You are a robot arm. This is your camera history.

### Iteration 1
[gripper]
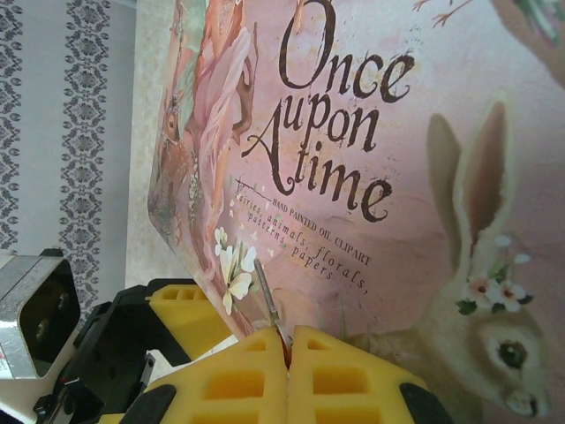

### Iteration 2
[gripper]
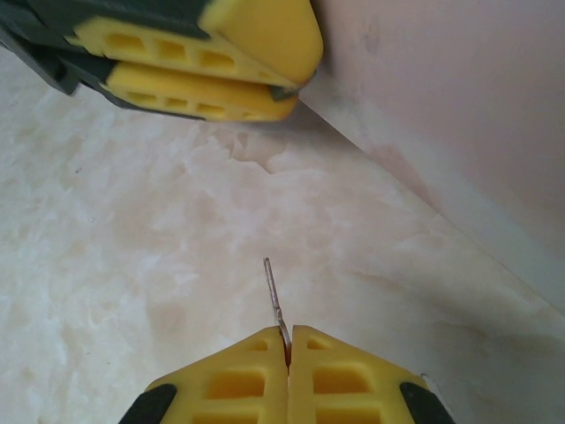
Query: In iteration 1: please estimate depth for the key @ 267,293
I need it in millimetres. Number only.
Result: 120
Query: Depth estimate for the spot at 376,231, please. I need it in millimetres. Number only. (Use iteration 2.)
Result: 171

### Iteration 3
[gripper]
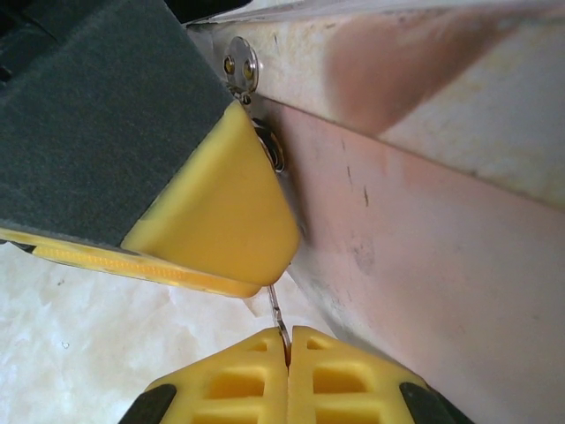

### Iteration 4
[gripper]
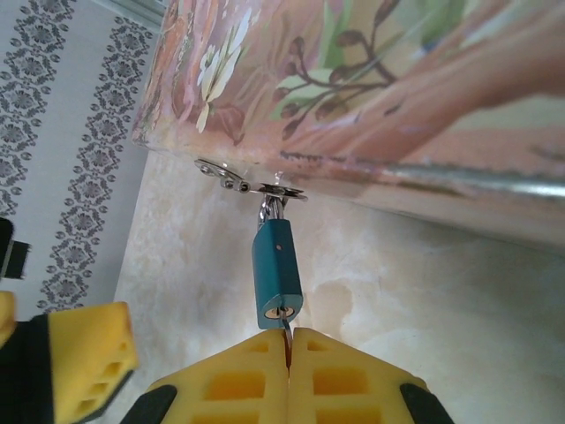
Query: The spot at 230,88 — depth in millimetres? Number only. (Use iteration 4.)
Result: 89
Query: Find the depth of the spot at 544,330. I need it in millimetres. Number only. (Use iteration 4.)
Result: 91

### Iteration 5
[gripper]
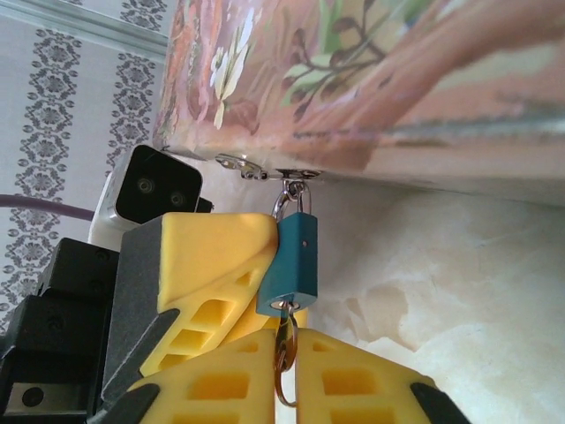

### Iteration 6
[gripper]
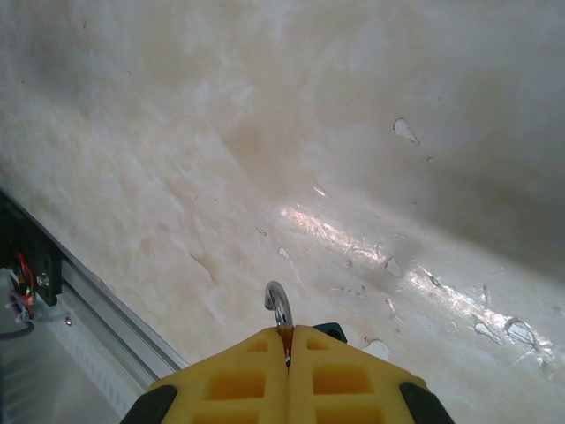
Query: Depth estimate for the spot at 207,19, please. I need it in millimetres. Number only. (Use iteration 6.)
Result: 173
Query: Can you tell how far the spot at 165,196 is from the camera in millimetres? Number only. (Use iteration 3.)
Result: 62
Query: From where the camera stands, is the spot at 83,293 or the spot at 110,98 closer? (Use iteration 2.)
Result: spot at 110,98
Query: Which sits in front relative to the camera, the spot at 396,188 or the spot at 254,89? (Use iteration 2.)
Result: spot at 254,89
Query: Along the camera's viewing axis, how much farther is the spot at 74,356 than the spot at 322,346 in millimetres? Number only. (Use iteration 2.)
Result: 112
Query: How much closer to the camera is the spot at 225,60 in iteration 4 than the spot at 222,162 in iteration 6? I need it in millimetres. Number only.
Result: 91
